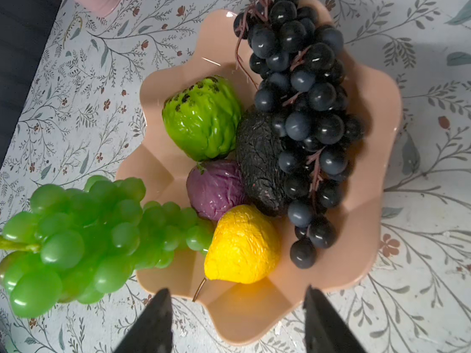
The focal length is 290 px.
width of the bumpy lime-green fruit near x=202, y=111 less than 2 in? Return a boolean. false
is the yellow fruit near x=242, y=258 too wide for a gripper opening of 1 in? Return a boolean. true
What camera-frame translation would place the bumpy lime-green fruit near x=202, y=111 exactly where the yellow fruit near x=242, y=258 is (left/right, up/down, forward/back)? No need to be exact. 1 in right, 4 in down and 1 in back
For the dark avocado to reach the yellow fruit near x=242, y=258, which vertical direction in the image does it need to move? down
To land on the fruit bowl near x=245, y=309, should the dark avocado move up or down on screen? down
